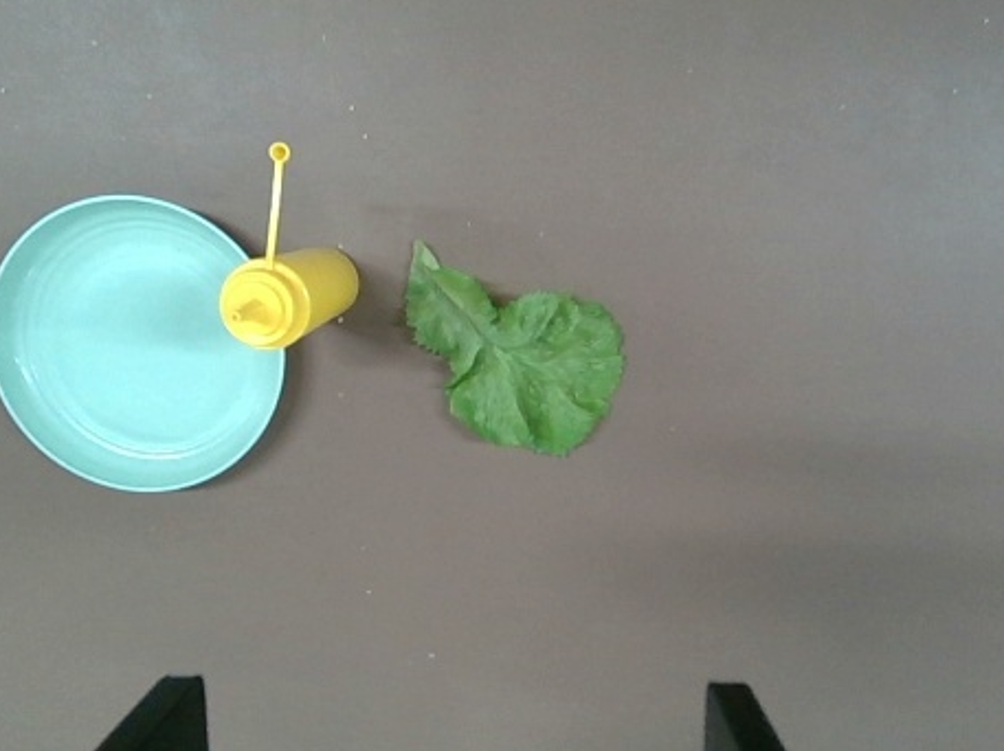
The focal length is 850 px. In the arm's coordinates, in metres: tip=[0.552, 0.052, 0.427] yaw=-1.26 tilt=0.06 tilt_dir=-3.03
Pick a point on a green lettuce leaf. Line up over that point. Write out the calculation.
Green lettuce leaf: at (537, 361)
Going straight down, the gripper lands at: (504, 374)
Gap right in the image ≈ 0.022 m
Gap up in the image ≈ 0.009 m
Image right, in the arm's axes = (cos(yaw), sin(yaw)) = (cos(-1.26), sin(-1.26)) = (0.306, -0.952)
Image up, in the arm's axes = (-sin(yaw), cos(yaw)) = (0.952, 0.306)
Move = gap right × image right + gap up × image up = 0.022 × (0.306, -0.952) + 0.009 × (0.952, 0.306) = (0.015, -0.018) m
Target = tip + move = (0.552, 0.052) + (0.015, -0.018) = (0.567, 0.034) m
Distance to move = √(0.015² + (-0.018)²) = 0.023 m
Lined up already (within 0.02 m)? 0.023 ≥ 0.02, so no
